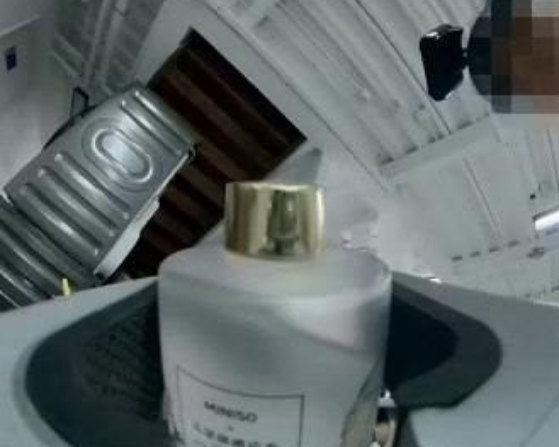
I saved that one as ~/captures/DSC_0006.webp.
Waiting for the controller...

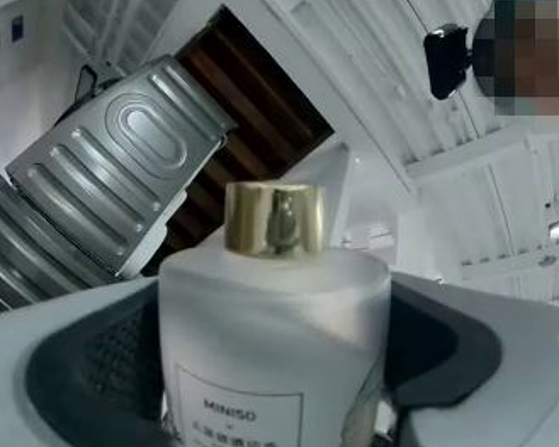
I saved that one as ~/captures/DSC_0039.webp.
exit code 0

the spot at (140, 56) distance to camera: 6.6 feet
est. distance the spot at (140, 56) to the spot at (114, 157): 6.7 feet
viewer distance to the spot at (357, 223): 8.7 feet
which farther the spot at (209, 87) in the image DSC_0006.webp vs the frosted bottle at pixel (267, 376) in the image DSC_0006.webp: the spot at (209, 87) in the image DSC_0006.webp
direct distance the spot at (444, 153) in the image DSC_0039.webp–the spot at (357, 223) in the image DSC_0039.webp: 3.6 feet
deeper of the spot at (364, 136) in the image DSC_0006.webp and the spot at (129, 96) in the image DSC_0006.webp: the spot at (364, 136) in the image DSC_0006.webp
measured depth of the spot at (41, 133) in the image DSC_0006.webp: 9.4 feet
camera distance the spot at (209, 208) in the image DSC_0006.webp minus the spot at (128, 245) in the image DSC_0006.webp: 4.6 feet
